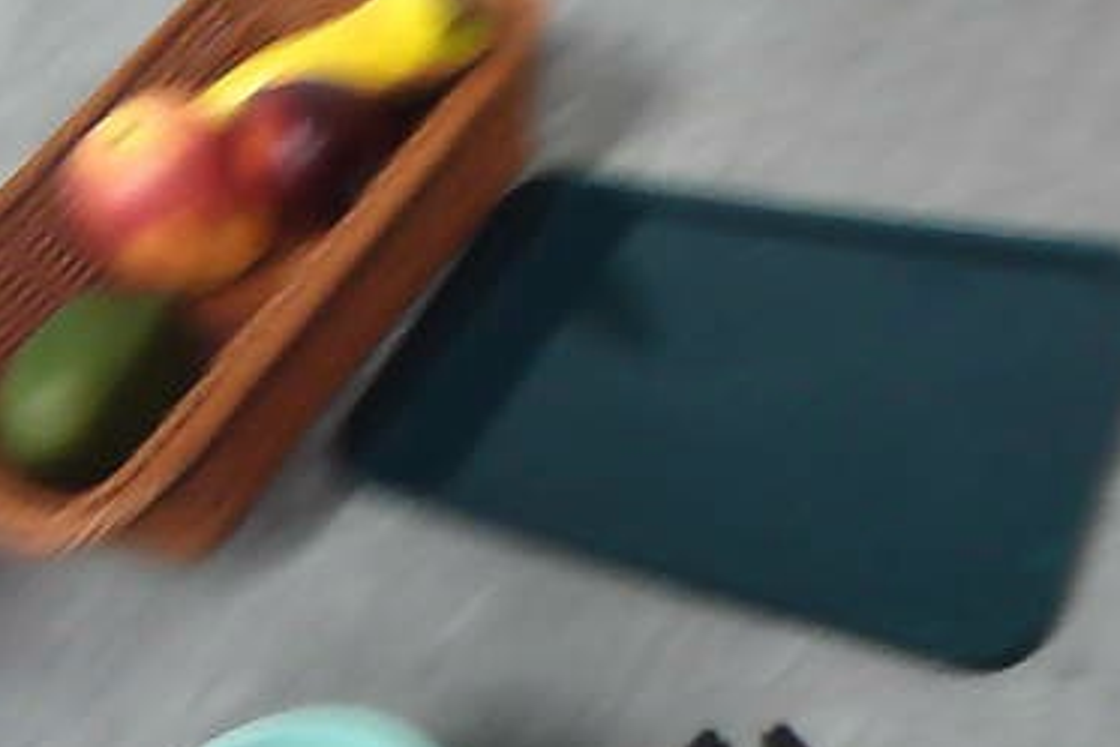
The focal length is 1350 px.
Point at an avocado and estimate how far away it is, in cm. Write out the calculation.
Pixel: (97, 376)
Opposite edges: (15, 466), (166, 299)
Size in pixels = √((166 − 15)² + (466 − 299)²) = 225 px
Real size ≈ 7.7 cm
Depth = focal length × real size / size in pixels = 1350 × 7.7 / 225 = 46.2 cm
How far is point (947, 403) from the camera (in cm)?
43.0
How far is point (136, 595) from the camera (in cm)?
48.5
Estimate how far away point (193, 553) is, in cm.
48.3
